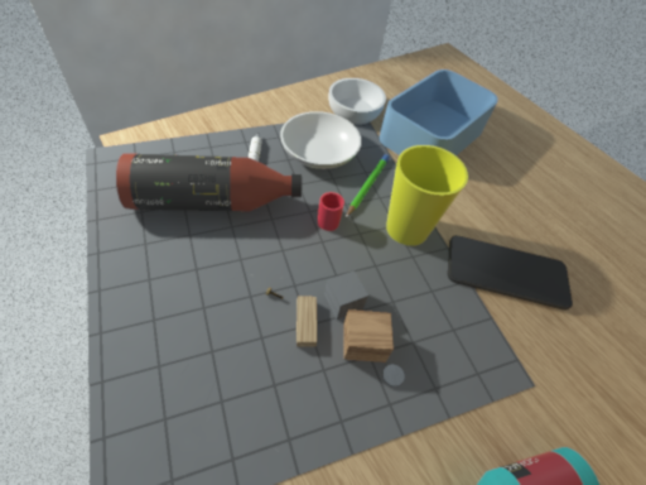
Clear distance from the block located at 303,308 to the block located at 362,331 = 3.0 cm
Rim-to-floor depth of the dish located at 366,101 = 3.0 cm
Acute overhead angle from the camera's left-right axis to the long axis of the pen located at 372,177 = 62 deg
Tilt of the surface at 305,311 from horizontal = 0 deg
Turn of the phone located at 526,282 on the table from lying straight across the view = 13 deg
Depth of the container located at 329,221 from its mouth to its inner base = 4.0 cm
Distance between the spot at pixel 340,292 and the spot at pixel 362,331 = 5.0 cm
